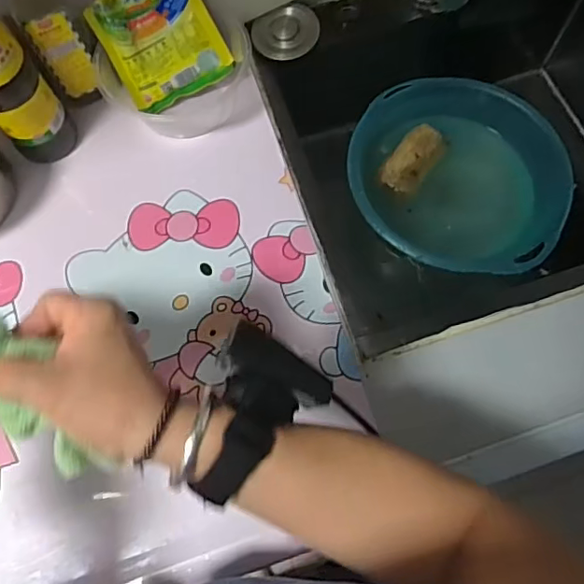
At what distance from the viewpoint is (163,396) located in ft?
1.035

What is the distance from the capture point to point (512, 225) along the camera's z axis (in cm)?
66.1

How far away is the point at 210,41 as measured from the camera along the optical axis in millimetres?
565

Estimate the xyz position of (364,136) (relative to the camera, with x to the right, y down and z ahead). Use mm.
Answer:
(93, -207, 675)

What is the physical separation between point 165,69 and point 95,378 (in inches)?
15.65

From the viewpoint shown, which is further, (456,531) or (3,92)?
(3,92)

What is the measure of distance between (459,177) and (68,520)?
1.894ft

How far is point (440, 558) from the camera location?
32.3 cm

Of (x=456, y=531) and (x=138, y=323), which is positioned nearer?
(x=456, y=531)

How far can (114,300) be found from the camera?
12.71 inches

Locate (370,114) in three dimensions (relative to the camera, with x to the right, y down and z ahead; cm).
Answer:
(10.1, -23.7, 67.5)

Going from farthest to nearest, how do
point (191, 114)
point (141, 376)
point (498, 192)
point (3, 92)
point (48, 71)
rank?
point (498, 192), point (191, 114), point (48, 71), point (3, 92), point (141, 376)

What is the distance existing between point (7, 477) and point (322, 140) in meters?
0.538

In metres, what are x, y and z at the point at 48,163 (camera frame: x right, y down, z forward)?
(-0.274, -0.149, 0.585)

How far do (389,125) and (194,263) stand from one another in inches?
12.98

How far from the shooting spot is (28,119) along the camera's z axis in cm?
52.1

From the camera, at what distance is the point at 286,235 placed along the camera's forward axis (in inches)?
21.93

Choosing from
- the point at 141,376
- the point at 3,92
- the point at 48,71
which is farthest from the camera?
the point at 48,71

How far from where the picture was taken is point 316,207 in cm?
77.1

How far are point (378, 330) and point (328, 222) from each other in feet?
0.546

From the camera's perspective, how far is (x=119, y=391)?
307mm

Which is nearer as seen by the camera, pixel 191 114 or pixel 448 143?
pixel 191 114

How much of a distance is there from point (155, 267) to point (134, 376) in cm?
25.6
